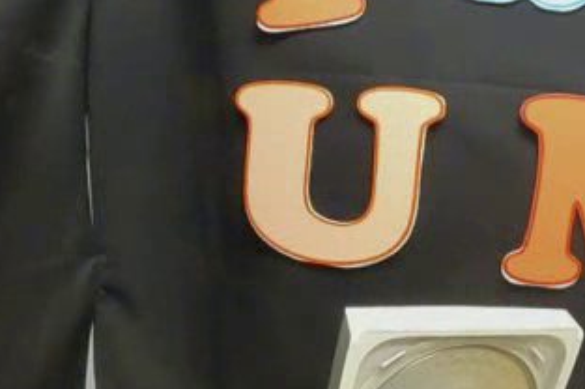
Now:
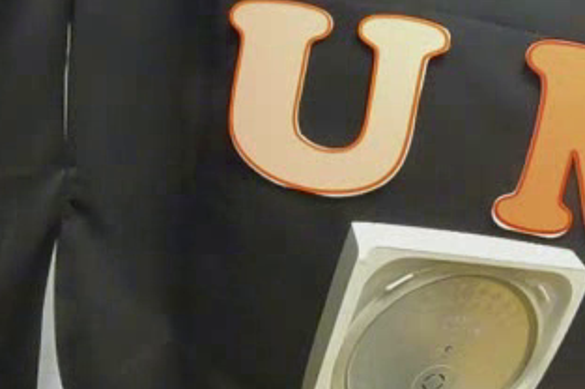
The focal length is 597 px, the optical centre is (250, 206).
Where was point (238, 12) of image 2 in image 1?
[242, 96]
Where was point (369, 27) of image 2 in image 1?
[367, 100]
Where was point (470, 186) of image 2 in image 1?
[478, 246]
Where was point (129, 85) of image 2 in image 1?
[148, 170]
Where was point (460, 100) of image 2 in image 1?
[461, 163]
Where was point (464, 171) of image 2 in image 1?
[471, 231]
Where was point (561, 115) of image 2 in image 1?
[561, 167]
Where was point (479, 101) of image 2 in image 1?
[479, 163]
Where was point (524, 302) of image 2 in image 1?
[520, 364]
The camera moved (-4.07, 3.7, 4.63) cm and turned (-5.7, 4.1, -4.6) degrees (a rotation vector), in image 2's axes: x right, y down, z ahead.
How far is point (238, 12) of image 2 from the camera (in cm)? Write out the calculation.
Same point in image 1: (242, 96)
Lens distortion: too large to triangulate
Depth by eye ~ 89.5 cm
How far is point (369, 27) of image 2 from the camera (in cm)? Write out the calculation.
Same point in image 1: (367, 100)
Lens distortion: too large to triangulate
Depth by eye ~ 83.3 cm
